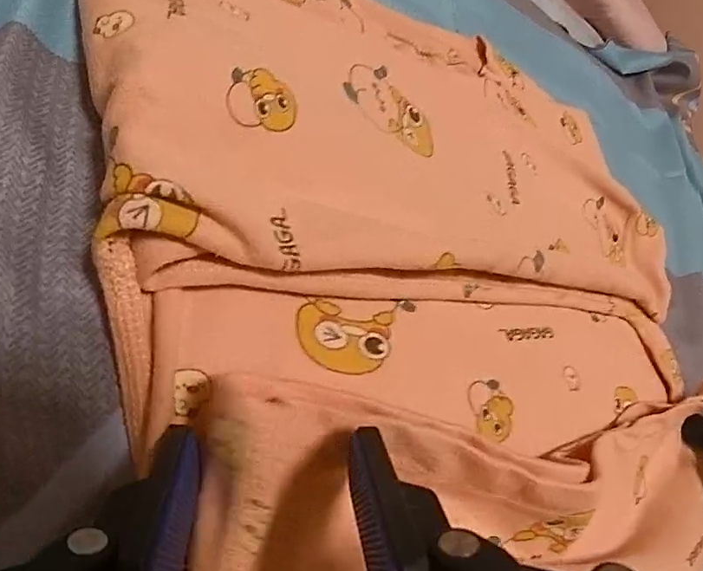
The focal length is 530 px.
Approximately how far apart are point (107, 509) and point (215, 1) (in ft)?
0.59

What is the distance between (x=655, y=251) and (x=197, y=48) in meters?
0.31

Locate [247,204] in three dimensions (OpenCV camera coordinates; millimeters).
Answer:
(-27, -21, 136)

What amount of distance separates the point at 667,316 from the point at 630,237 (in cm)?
7.8

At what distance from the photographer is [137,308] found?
121mm

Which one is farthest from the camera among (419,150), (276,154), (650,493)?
(650,493)

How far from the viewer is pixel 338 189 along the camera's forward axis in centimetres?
16.5

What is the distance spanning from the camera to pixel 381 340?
0.17 meters

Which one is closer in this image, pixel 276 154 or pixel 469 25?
pixel 276 154

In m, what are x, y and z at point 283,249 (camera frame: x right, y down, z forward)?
(-0.018, -0.010, 0.141)

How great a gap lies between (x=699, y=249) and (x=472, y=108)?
0.40m

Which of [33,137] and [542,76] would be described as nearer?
[33,137]

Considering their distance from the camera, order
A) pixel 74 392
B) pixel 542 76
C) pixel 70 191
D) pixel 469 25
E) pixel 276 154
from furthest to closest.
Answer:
pixel 542 76
pixel 469 25
pixel 276 154
pixel 70 191
pixel 74 392

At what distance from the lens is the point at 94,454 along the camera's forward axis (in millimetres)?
104

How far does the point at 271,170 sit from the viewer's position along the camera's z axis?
14.8 centimetres

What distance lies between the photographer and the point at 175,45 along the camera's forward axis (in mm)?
140

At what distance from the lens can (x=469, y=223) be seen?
0.673 feet

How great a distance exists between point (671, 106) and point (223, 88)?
746 mm

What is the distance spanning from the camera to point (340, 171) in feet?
0.56

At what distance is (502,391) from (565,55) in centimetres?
40.0

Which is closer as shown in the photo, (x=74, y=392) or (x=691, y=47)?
(x=74, y=392)

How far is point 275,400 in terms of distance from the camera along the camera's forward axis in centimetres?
12.3

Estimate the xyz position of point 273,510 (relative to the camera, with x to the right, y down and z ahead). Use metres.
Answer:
(-0.017, 0.051, 0.112)
